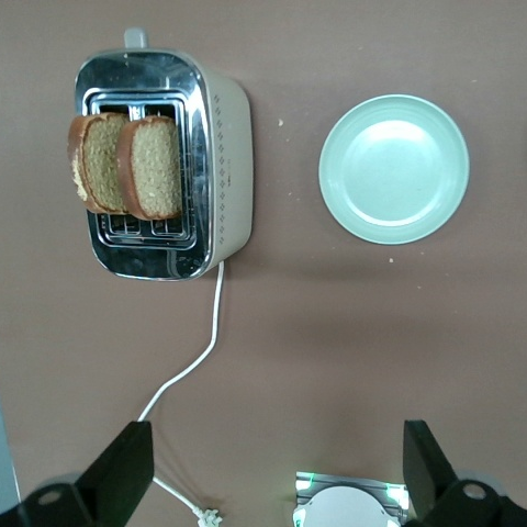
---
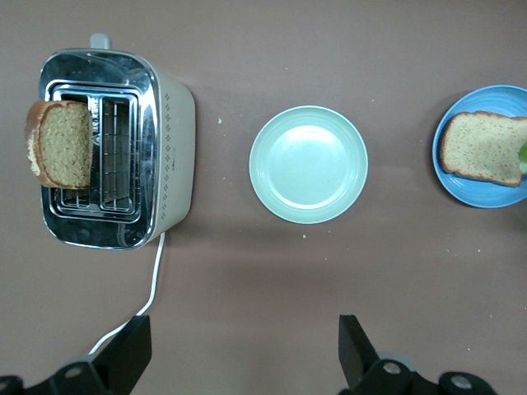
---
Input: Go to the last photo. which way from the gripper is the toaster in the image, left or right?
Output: left
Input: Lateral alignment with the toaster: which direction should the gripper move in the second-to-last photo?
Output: left
